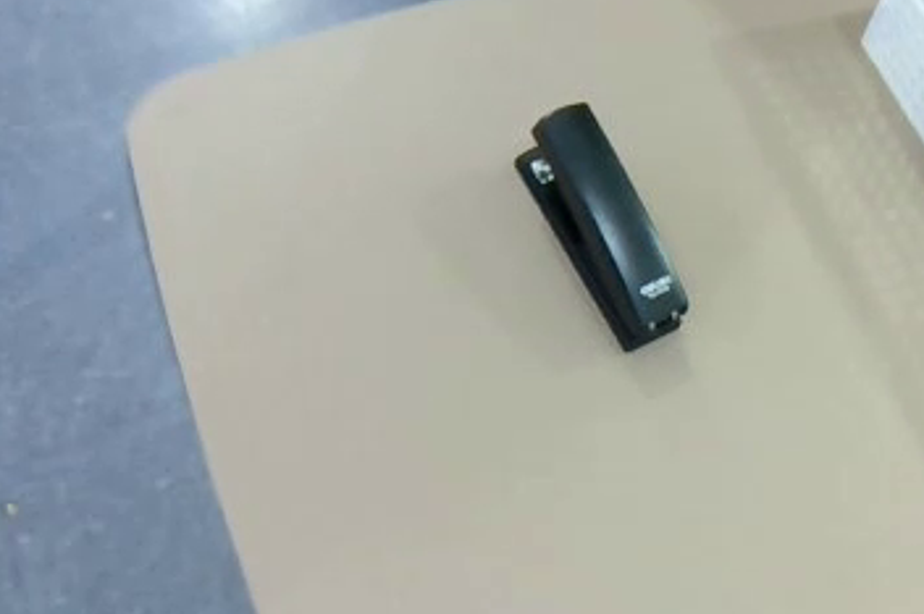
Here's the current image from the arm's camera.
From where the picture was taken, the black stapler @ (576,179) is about 43.6cm away.
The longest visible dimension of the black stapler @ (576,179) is 11.8cm.
